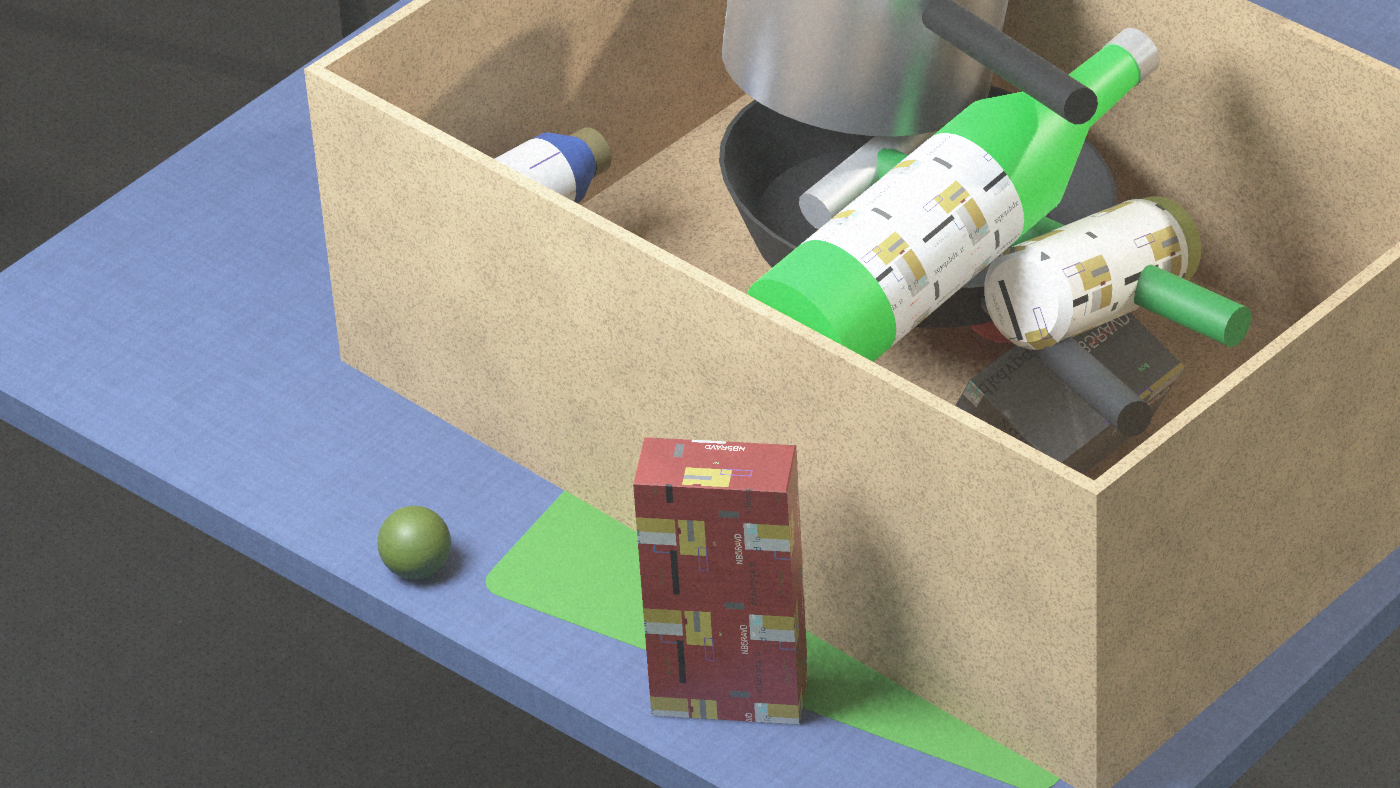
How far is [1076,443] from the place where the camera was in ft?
9.195

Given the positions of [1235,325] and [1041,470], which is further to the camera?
[1235,325]

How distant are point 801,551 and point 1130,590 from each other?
0.199 meters

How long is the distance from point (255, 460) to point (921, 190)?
0.470 metres

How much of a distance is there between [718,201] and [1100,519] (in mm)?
620

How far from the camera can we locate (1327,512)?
8.957 feet

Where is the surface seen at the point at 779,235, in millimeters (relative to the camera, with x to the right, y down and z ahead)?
(48, -95, 2921)

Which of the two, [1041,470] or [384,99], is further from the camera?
[384,99]

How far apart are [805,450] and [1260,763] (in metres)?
1.304

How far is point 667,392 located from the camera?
276.1 cm

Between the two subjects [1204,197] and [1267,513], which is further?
[1204,197]

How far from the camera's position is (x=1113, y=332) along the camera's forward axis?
2.853m

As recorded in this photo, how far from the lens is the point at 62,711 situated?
402.9 centimetres

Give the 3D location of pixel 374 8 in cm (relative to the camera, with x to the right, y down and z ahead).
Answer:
(-32.0, -37.9, 479.2)

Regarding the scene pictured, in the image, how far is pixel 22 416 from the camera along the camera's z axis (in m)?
2.994

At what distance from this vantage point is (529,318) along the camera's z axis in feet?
9.263

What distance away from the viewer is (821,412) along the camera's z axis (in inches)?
104.89
